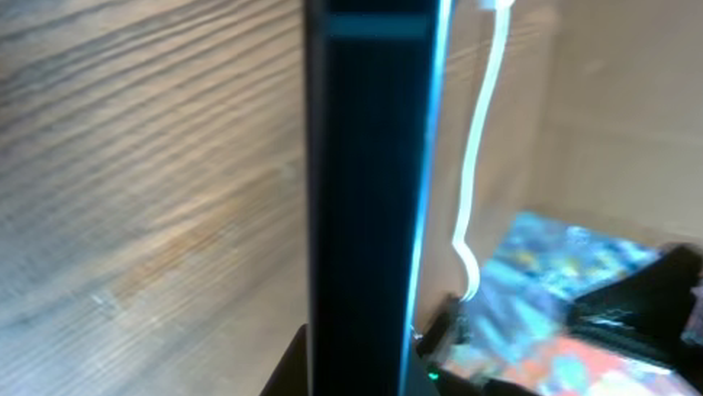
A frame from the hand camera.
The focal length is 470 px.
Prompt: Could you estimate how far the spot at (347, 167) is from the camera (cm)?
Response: It's roughly 5.0 centimetres from the lens.

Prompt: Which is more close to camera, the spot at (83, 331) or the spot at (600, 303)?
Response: The spot at (83, 331).

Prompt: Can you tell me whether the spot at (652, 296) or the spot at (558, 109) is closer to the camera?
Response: the spot at (652, 296)

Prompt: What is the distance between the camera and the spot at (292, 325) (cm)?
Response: It's 34.6 centimetres away.

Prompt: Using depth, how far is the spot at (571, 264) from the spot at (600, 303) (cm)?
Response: That's roughly 89.7 centimetres.

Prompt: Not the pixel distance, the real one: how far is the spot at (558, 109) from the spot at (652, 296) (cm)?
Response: 75.8 centimetres

